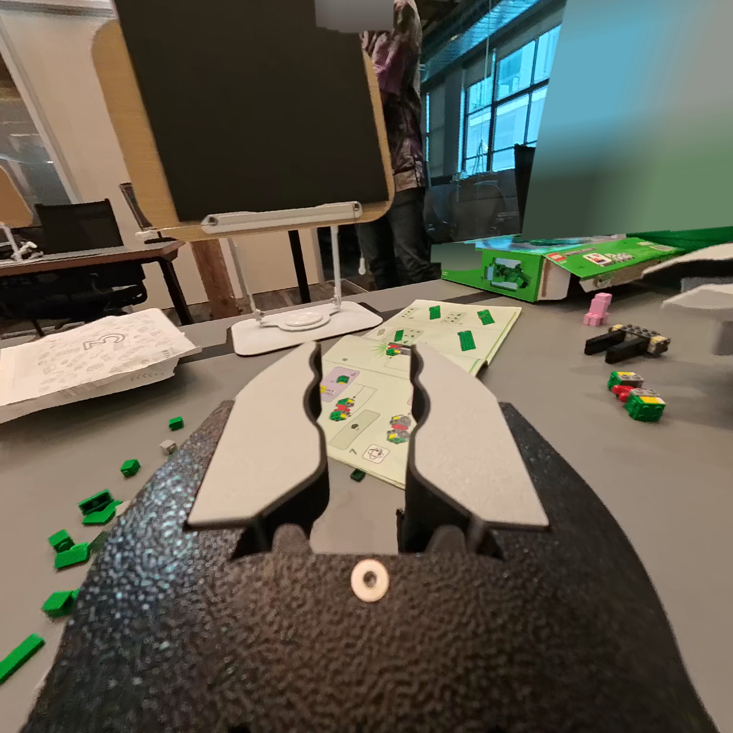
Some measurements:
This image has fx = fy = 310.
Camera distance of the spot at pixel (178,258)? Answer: 3293 millimeters
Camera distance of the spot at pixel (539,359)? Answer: 342 millimeters
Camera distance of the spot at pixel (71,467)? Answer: 247 millimeters
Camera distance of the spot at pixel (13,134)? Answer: 2557 millimeters
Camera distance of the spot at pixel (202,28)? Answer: 364 millimeters
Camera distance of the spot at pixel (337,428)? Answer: 262 millimeters
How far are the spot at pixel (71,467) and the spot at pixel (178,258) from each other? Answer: 3739 millimeters
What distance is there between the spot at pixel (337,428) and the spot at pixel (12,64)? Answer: 4137 millimeters
